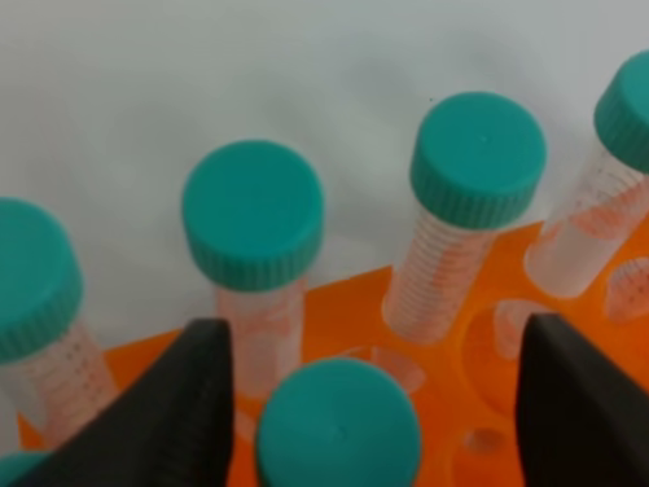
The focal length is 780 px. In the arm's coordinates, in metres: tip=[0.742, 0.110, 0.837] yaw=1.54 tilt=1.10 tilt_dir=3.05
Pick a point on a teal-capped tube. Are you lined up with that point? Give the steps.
Teal-capped tube: at (338, 429)
Spot straight below the gripper: below the picture
Gap right in the picture ≈ -0.008 m
Gap up in the picture ≈ -0.018 m, after correcting for the viewing angle (in raw pixels, the point is above the landing spot)
Picture right, in the arm's axes = (cos(yaw), sin(yaw)) = (cos(1.54), sin(1.54)) = (0.031, 1.000)
Picture up, in the arm's axes = (-sin(yaw), cos(yaw)) = (-1.000, 0.031)
Move = gap right × picture right + gap up × picture up = -0.008 × (0.031, 1.000) + (-0.018) × (-1.000, 0.031) = (0.018, -0.009) m
Target = tip + move = (0.742, 0.110) + (0.018, -0.009) = (0.760, 0.101) m
Length of the move = √(0.018² + (-0.009)²) = 0.02012 m
Lined up (within 0.02 m)? 0.02012 ≥ 0.02, so no
